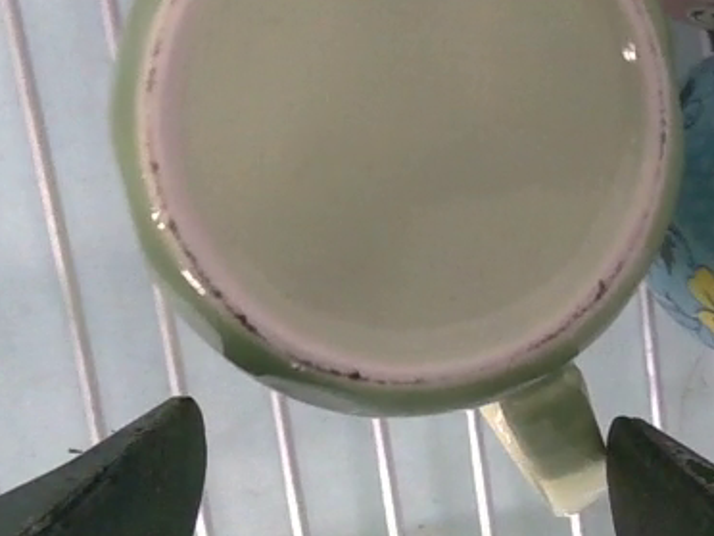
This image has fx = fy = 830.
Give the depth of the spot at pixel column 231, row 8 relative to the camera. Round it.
12 centimetres
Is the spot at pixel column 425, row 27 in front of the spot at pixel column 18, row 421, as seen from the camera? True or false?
True
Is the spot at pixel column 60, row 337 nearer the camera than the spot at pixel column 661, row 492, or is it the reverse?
The spot at pixel column 661, row 492
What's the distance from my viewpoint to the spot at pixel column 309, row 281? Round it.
11 centimetres
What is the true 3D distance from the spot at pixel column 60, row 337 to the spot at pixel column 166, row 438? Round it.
12 centimetres
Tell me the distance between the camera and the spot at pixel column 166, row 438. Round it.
13 centimetres
